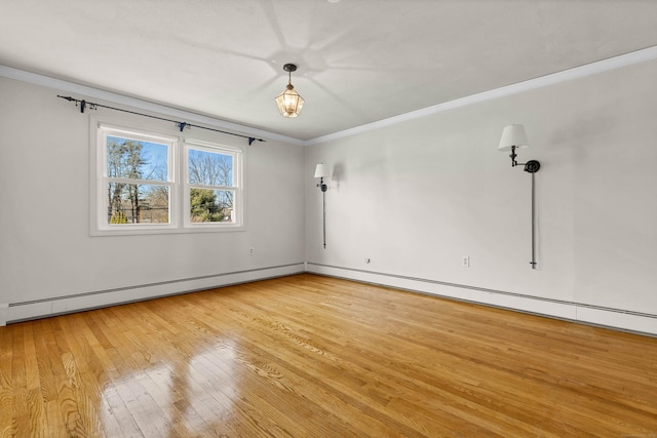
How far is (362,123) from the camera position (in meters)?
5.07

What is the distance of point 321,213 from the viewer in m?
5.85

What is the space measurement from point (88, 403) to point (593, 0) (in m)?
4.32

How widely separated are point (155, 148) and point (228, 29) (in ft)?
8.35

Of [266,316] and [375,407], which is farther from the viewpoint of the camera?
[266,316]

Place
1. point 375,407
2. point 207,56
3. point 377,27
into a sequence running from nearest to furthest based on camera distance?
point 375,407 < point 377,27 < point 207,56

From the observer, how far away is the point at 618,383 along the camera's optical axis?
6.61 feet

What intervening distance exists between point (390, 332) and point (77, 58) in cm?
407

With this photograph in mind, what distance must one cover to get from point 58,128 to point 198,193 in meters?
1.80

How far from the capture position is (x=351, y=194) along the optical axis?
538cm

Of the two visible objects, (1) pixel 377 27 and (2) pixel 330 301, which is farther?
(2) pixel 330 301

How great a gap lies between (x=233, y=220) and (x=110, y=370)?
3.23 m

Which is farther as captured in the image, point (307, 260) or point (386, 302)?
point (307, 260)

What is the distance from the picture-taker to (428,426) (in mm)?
1602

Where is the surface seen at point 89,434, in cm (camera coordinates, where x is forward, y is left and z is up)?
(154, 122, -110)

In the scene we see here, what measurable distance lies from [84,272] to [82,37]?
8.40ft

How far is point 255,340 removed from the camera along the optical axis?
277 cm

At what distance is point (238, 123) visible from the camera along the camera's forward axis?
5066mm

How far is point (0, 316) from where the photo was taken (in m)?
3.10

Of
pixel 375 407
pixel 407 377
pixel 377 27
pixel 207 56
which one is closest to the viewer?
pixel 375 407

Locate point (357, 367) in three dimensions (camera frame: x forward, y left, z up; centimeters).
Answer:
(224, -22, -110)

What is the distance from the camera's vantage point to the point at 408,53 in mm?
2885

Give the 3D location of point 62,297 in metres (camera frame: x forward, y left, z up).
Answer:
(3.47, 3.06, -0.91)
